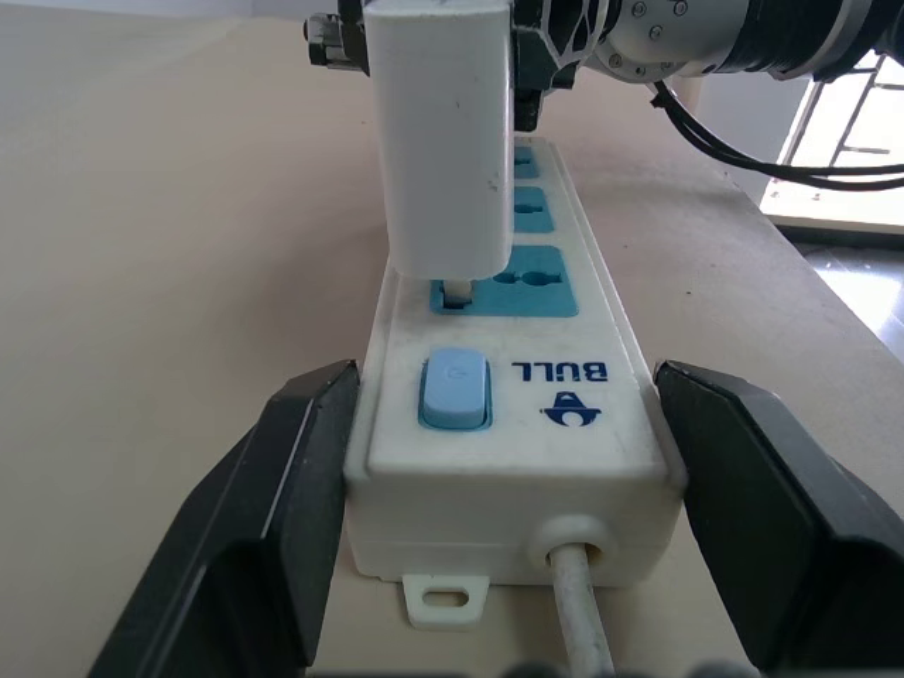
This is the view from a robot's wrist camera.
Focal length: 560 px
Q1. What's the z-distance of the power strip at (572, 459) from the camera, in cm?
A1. About 8.6 cm

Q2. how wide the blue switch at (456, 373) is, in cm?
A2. About 1.2 cm

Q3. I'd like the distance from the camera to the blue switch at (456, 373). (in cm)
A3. About 9.8 cm

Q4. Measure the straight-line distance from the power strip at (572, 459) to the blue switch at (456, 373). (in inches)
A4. About 1.0 in

